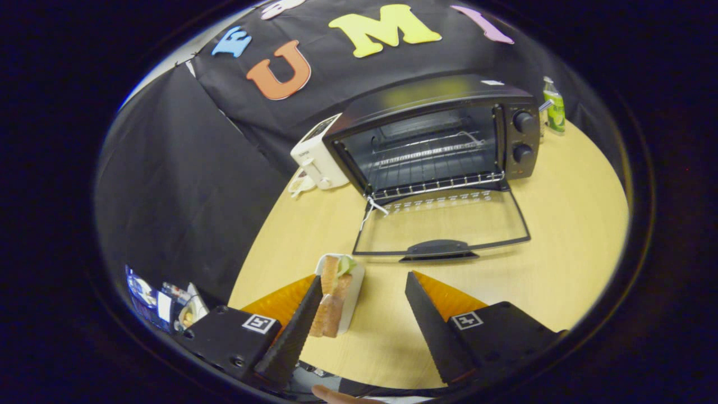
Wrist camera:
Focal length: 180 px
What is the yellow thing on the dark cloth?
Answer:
It is a large letter M.
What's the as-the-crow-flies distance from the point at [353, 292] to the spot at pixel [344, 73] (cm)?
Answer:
75
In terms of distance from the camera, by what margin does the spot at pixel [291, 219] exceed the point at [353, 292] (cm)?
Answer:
27
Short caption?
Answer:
Gripper facing an open toaster oven
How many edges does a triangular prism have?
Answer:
A triangular prism has nine edges.
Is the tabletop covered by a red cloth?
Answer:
No, the tabletop is bare and light wood-coloured.
